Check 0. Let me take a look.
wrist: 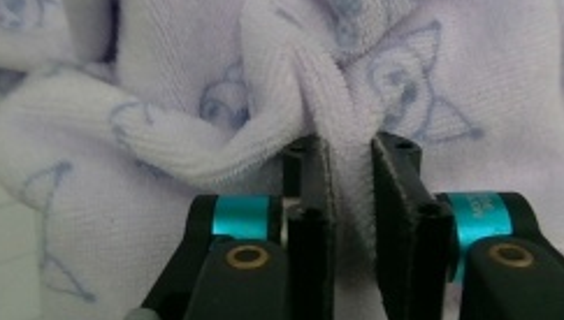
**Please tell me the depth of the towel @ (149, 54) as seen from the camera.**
Approx. 0.119 metres

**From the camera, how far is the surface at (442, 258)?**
Approx. 0.077 metres

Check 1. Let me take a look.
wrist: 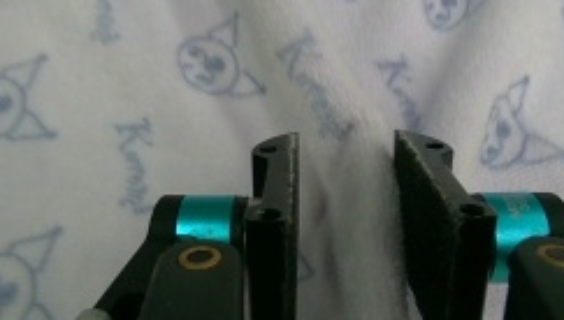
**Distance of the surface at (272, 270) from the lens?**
Approx. 0.075 metres

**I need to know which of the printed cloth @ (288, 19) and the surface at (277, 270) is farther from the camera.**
The printed cloth @ (288, 19)

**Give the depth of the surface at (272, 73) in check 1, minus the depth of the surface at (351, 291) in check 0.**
0.022 metres

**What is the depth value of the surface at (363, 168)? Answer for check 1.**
Approx. 0.100 metres

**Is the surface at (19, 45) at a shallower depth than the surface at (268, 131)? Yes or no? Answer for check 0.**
No

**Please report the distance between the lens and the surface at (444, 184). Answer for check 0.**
Approx. 0.115 metres

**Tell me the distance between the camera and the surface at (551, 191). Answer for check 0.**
Approx. 0.114 metres

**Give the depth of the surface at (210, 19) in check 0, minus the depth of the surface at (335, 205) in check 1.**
0.022 metres

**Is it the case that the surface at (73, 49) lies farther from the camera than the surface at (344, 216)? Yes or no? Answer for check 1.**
Yes

